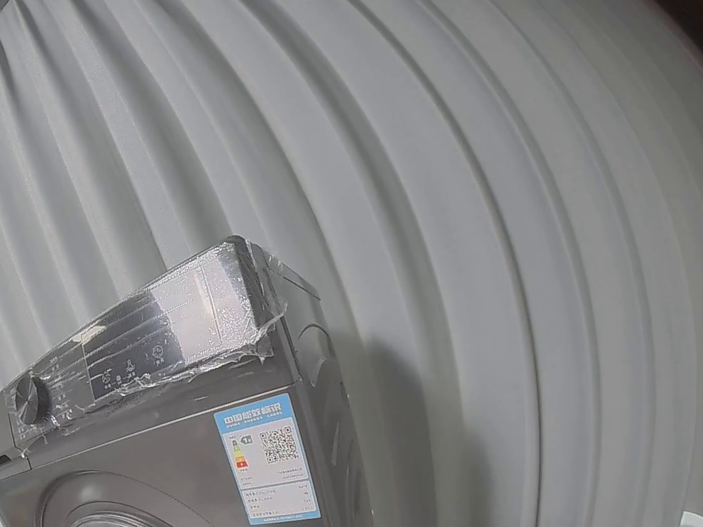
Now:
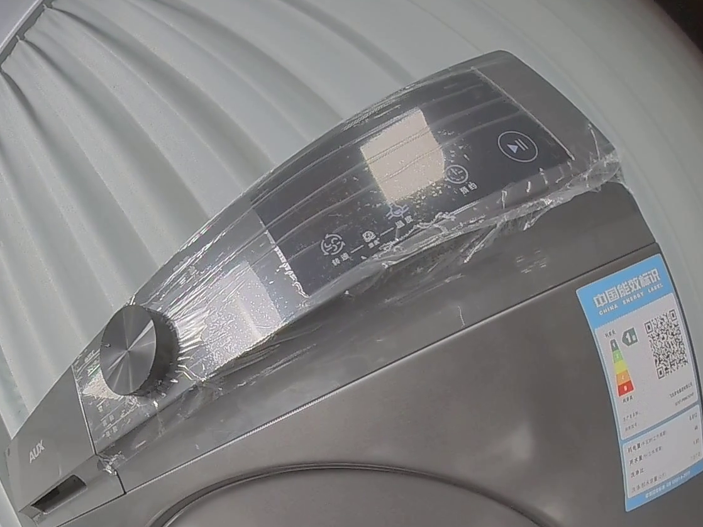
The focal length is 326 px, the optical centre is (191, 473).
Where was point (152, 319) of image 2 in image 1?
[38, 387]
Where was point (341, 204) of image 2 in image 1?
[114, 354]
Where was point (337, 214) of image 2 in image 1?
[112, 359]
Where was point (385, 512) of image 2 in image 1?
[142, 499]
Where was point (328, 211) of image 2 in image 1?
[109, 356]
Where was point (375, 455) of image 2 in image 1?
[130, 473]
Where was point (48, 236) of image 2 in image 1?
[12, 210]
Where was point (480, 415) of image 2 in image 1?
[169, 464]
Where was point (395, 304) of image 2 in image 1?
[132, 408]
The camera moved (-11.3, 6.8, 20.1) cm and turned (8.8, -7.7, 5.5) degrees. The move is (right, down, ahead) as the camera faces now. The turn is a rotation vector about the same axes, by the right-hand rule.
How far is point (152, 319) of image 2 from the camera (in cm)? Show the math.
In image 1: (38, 387)
Lens distortion: too large to triangulate
Depth ≈ 19.1 cm
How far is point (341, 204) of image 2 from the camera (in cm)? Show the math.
In image 1: (114, 354)
Lens distortion: too large to triangulate
Depth ≈ 12.1 cm
